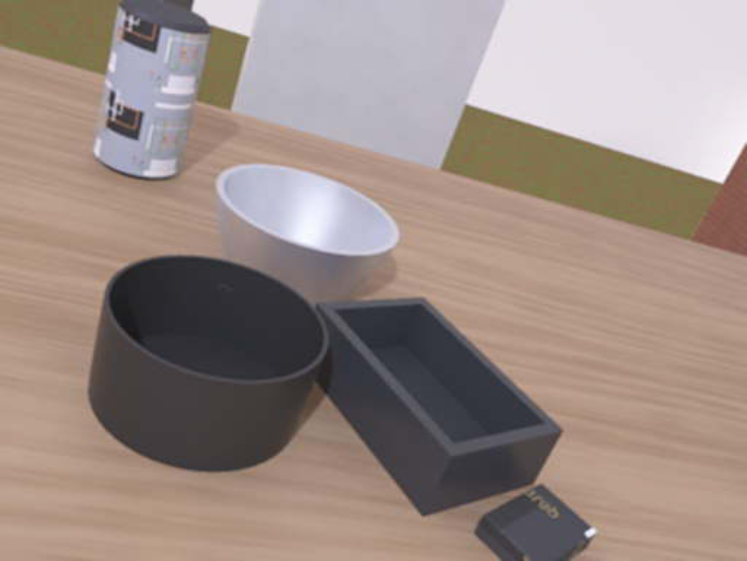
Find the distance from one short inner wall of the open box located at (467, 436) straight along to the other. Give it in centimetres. 11.2 centimeters
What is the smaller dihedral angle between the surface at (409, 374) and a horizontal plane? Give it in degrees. 0°
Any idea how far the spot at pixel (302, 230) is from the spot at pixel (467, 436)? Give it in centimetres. 21.6 centimeters
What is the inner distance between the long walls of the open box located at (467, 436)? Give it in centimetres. 6.7 centimeters
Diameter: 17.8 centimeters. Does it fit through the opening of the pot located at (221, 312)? no
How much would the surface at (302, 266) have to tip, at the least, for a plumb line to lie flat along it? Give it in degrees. 17°
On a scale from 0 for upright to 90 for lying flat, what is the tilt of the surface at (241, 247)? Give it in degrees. 20°
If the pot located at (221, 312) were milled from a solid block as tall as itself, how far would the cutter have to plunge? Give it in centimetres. 4.9 centimeters
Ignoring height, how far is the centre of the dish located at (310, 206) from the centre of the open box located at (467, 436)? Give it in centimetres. 15.3 centimeters
